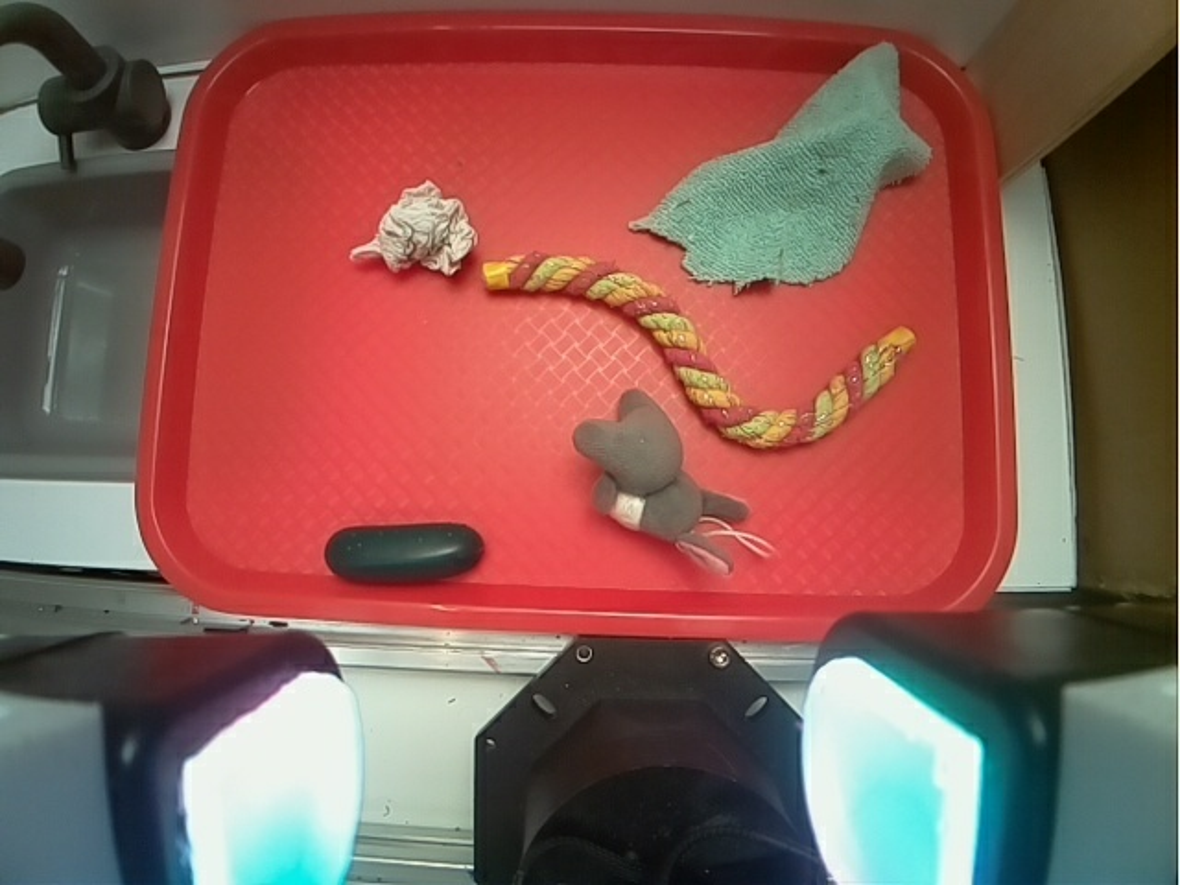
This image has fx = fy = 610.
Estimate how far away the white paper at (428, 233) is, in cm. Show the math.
True size ≈ 4.3 cm
Opposite edges: (394, 272), (457, 200)
Apparent size = √((457 − 394)² + (272 − 200)²) = 96 px
Depth = focal length × true size / apparent size = 610 × 4.3 / 96 = 27.3 cm
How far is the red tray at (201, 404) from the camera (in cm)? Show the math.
True size ≈ 38.5 cm
Opposite edges: (156, 304), (1006, 342)
Apparent size = √((1006 − 156)² + (342 − 304)²) = 851 px
Depth = focal length × true size / apparent size = 610 × 38.5 / 851 = 27.6 cm
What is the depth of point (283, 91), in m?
0.291
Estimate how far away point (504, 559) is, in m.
0.270
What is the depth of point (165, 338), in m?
0.268
